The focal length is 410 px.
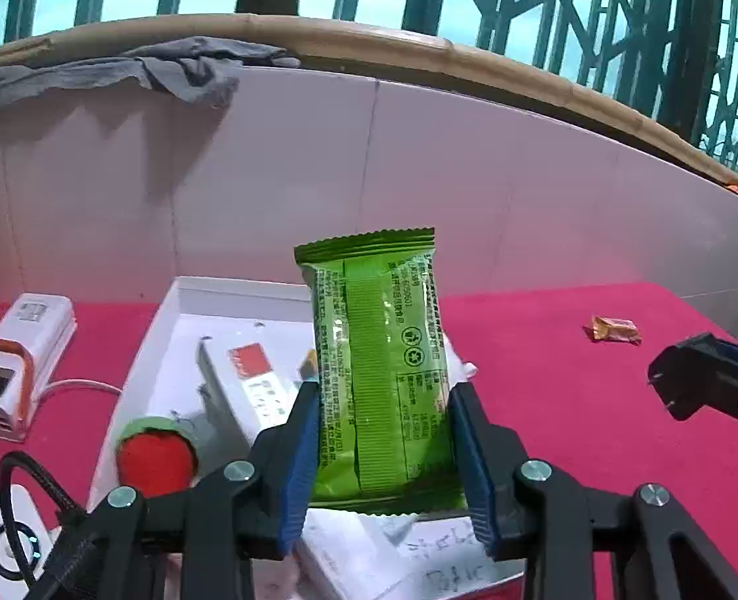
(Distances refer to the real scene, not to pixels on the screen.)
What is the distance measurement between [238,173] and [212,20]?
0.526ft

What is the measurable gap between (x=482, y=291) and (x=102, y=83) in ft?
1.696

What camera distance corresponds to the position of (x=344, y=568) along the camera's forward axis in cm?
17.2

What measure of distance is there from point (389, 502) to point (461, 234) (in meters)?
0.418

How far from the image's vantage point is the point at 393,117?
0.384 metres

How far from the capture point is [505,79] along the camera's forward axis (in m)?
0.428

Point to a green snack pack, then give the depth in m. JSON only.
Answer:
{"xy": [381, 371], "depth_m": 0.118}

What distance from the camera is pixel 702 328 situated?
0.540m

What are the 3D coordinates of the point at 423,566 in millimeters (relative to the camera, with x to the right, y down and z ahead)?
(32, 167, 212)

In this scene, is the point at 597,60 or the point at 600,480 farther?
the point at 597,60

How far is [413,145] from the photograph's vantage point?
0.406m

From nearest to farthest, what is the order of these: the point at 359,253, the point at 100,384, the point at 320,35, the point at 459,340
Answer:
the point at 359,253, the point at 100,384, the point at 320,35, the point at 459,340

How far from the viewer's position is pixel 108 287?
1.227 ft

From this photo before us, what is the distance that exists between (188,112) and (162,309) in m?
0.181

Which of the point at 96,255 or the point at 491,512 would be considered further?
the point at 96,255

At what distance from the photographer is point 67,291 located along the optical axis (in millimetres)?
358

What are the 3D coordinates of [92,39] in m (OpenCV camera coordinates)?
(-0.268, -0.243, 0.256)

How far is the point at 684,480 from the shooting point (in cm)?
27.1
